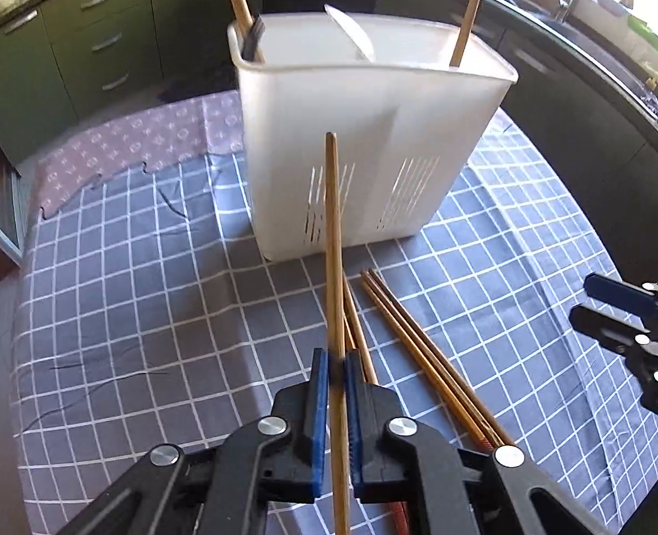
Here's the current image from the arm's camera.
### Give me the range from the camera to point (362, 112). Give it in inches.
Its depth is about 5.6 inches.

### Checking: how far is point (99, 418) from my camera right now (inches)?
It's about 7.0 inches away.

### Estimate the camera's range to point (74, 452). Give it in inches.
Depth: 6.4 inches.

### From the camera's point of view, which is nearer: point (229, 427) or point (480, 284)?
Point (229, 427), I think.

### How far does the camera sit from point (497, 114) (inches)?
Approximately 15.9 inches.

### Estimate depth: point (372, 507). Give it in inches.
Roughly 6.9 inches from the viewpoint.

